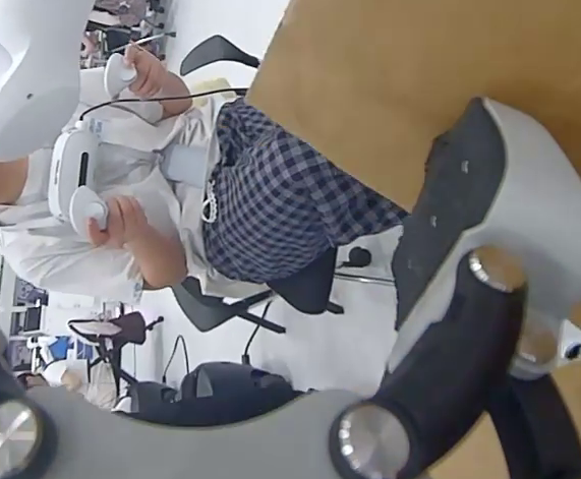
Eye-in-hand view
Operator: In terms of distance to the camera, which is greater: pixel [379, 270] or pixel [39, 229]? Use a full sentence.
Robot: Comparing pixel [379, 270] with pixel [39, 229], the object at greater depth is pixel [379, 270].
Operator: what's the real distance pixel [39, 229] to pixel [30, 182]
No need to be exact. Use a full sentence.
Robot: The distance of pixel [39, 229] from pixel [30, 182] is about 0.08 m.
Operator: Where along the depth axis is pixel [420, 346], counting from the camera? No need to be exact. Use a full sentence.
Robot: The camera is separated from pixel [420, 346] by 0.08 m.
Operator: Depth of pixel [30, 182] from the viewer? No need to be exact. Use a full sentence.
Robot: Looking through the camera, pixel [30, 182] is about 0.78 m away.
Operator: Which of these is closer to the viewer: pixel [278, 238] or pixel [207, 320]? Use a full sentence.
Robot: Between pixel [278, 238] and pixel [207, 320], the one closer to the camera is pixel [278, 238].
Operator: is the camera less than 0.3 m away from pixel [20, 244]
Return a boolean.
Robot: False
